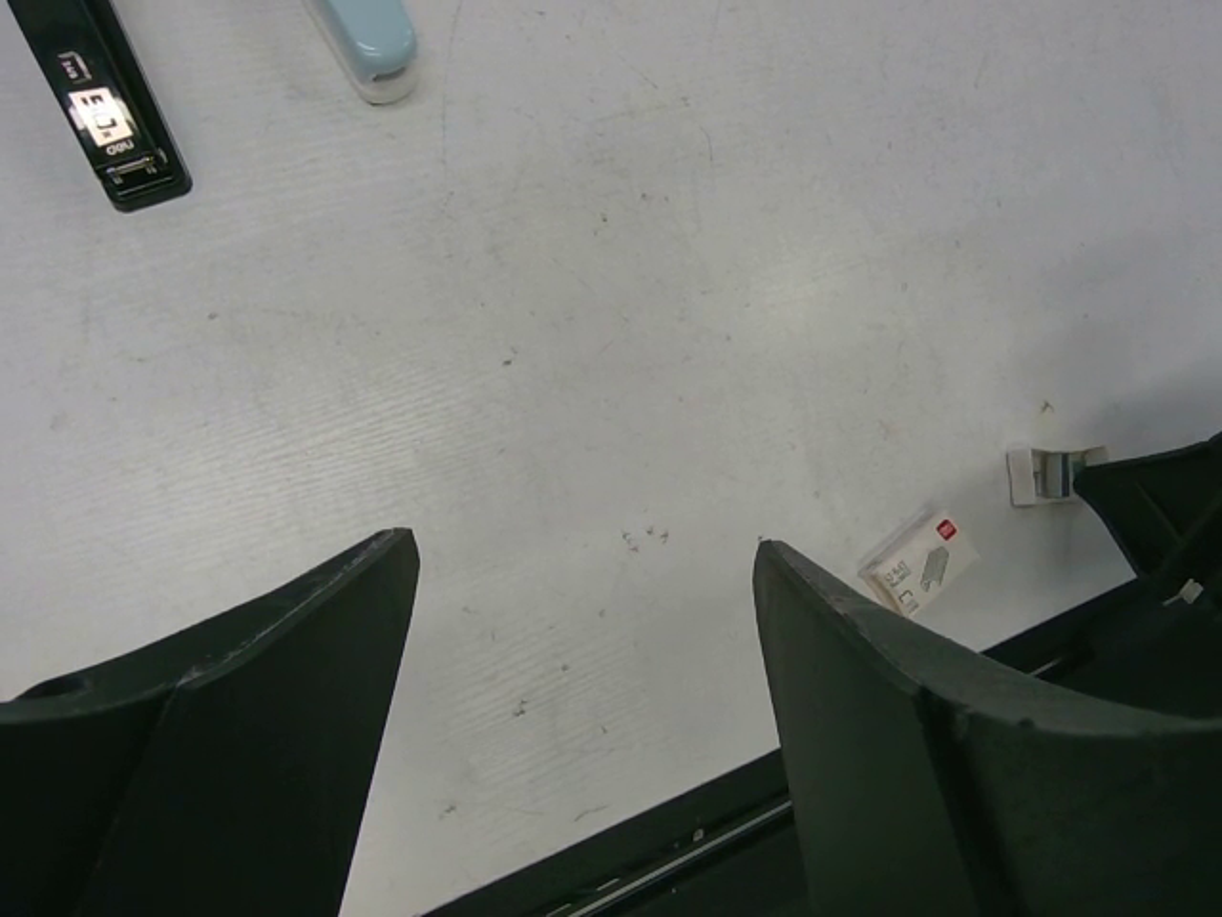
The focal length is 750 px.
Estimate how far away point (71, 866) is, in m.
0.060
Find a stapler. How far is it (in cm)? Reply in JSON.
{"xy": [373, 42], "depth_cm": 30.6}
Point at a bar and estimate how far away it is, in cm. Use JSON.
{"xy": [115, 115], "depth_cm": 27.9}
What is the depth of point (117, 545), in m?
0.299
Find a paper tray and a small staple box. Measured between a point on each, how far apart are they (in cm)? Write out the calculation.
Paper tray: pixel (1049, 472), depth ≈ 39.8 cm
Small staple box: pixel (921, 558), depth ≈ 36.2 cm
Difference across the image ≈ 9.4 cm
Depth difference = 39.8 - 36.2 = 3.6 cm
Distance = √(difference across the image² + depth difference²) = √(9.4² + 3.6²) = 10.1 cm
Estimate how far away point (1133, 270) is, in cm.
42.8
